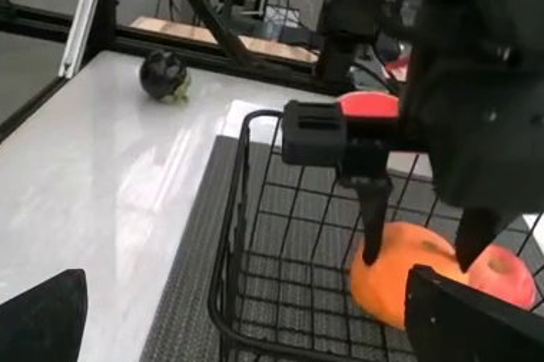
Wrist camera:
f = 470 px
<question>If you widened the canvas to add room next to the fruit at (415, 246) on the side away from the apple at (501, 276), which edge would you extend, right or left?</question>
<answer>left</answer>
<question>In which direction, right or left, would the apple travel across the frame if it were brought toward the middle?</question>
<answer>left</answer>
